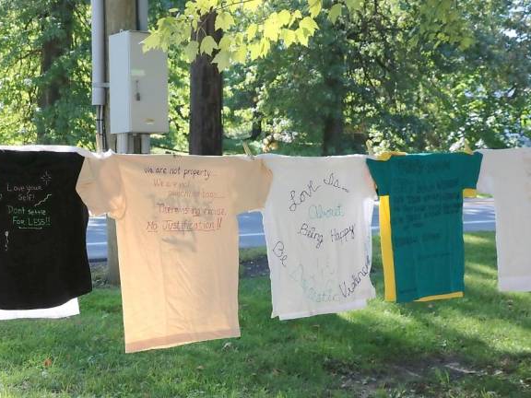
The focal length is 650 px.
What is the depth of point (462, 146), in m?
4.859
